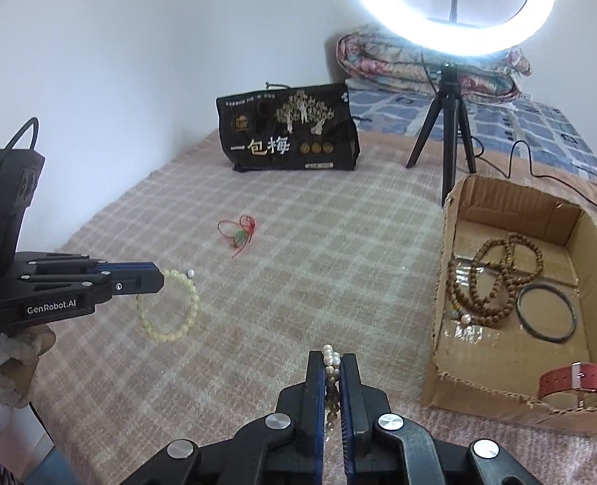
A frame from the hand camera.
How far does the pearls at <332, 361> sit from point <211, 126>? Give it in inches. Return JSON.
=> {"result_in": 31.0}
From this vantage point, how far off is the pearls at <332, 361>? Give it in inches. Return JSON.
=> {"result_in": 4.2}
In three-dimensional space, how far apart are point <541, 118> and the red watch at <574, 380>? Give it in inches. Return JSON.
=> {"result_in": 46.5}
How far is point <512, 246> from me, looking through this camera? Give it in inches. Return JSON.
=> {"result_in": 11.1}
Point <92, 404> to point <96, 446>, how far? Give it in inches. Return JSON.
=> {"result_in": 1.9}
